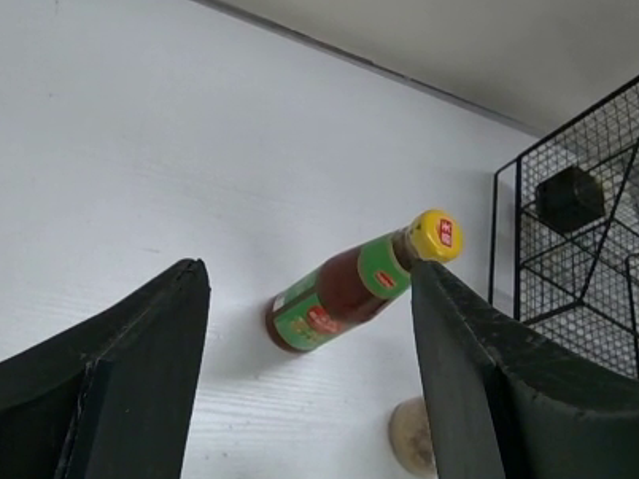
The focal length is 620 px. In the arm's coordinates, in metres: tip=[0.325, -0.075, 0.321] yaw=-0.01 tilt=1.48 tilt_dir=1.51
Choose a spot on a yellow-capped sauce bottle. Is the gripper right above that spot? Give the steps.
Yellow-capped sauce bottle: pixel (348, 290)
Going straight down, the gripper lands at: (51, 472)
Offset right in the image: about 0.143 m
Offset up in the image: about 0.111 m
Image right, in the arm's axes = (cos(yaw), sin(yaw)) = (cos(-0.01), sin(-0.01)) = (1.000, -0.010)
Image up, in the arm's axes = (-sin(yaw), cos(yaw)) = (0.010, 1.000)
Move = offset right * image right + offset up * image up = 0.143 * (1.000, -0.010) + 0.111 * (0.010, 1.000) = (0.144, 0.110) m
Target = tip + move = (0.325, -0.075) + (0.144, 0.110) = (0.469, 0.035) m
Distance to move = sqrt(0.144^2 + 0.110^2) = 0.181 m
Lined up (within 0.02 m)? 0.181 >= 0.02, so no
